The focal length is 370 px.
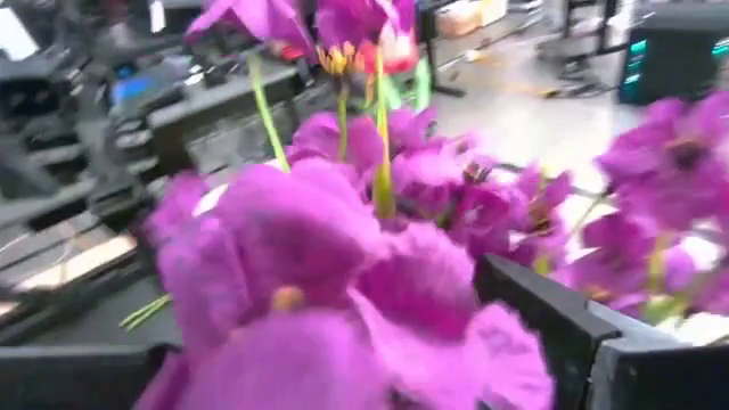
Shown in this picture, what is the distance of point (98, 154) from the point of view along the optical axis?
1.197 ft

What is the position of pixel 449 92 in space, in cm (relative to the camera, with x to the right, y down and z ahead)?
(67.5, -97.1, 319.8)

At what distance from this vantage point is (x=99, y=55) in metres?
2.721

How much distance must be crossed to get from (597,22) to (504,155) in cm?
188.2

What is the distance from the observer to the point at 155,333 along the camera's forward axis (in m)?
0.518

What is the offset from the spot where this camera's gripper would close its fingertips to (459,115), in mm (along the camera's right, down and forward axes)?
(660, -698, 2704)

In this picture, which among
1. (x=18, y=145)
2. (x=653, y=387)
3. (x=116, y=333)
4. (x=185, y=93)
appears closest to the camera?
(x=653, y=387)

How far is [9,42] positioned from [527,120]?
3.277m

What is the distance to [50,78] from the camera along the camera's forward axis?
0.351 metres

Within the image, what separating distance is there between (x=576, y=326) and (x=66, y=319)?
2.440 ft

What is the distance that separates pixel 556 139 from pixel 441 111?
95.6 cm

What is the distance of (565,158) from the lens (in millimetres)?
2114

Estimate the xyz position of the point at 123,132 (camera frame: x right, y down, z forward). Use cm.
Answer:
(-26.8, -7.8, 39.5)

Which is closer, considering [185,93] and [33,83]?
[33,83]

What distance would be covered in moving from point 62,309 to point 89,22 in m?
2.984

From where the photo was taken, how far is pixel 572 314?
6.8 centimetres

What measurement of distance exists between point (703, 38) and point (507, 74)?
141.9cm

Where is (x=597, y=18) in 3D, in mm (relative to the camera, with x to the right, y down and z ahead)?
(2055, -1693, 3327)

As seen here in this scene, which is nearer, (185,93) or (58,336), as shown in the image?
(58,336)

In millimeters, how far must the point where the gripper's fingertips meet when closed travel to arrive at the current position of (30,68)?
433

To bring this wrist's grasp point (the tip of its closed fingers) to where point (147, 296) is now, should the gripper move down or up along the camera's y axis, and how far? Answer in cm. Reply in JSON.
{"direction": "down", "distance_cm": 12.7}

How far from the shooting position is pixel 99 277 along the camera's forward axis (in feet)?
2.056

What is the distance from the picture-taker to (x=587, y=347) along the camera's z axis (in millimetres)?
61

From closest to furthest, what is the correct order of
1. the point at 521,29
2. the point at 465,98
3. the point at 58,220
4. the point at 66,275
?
1. the point at 66,275
2. the point at 58,220
3. the point at 465,98
4. the point at 521,29

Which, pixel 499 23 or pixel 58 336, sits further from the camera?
pixel 499 23

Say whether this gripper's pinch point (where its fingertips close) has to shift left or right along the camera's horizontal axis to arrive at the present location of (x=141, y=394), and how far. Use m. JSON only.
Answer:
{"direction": "left", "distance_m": 0.033}

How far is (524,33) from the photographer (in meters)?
4.123
